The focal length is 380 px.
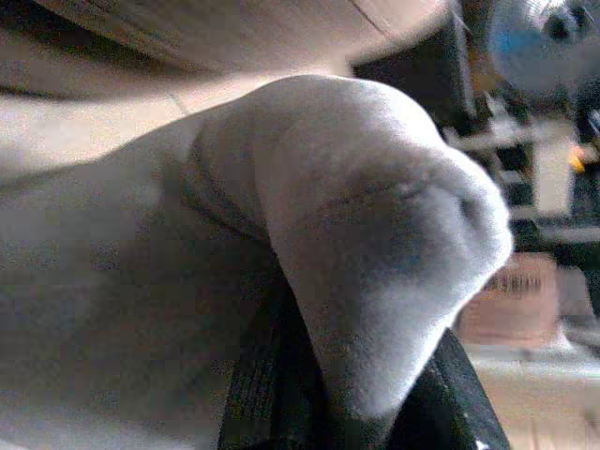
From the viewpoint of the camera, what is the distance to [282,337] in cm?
6.8

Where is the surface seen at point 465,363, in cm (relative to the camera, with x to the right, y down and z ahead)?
(2.8, 2.3, 6.6)

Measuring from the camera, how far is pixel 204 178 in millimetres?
102

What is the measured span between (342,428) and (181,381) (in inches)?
2.08

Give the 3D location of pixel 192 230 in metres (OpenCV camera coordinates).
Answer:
(-0.029, 0.001, 0.104)

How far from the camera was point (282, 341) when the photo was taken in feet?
0.221

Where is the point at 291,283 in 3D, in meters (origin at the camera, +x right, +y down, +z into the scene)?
(-0.002, 0.009, 0.064)

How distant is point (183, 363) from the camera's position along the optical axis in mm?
96

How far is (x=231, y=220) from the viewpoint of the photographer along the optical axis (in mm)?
98

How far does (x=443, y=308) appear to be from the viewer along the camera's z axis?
0.059m

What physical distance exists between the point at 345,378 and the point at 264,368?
0.012 meters

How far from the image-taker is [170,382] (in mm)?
97

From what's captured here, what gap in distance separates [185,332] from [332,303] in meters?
0.054

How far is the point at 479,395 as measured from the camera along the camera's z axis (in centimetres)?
6.4

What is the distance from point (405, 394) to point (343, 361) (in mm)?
11

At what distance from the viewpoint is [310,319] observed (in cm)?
6.2

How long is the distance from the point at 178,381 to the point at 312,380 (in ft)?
0.162
